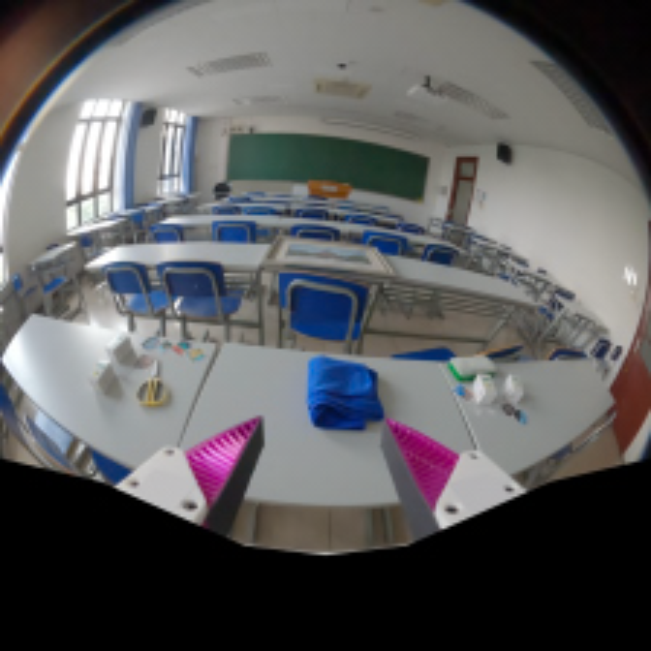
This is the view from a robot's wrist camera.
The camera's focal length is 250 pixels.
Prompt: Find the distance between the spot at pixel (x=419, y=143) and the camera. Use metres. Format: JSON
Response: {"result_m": 5.408}

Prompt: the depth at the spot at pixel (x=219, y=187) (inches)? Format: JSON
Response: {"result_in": 209.4}

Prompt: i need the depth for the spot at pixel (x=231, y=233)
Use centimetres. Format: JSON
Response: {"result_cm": 195.4}

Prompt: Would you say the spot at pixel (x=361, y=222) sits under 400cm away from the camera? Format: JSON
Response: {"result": true}

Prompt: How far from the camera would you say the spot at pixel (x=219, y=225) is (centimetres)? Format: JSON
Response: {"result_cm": 190.6}

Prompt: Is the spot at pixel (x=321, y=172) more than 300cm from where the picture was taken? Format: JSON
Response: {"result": true}

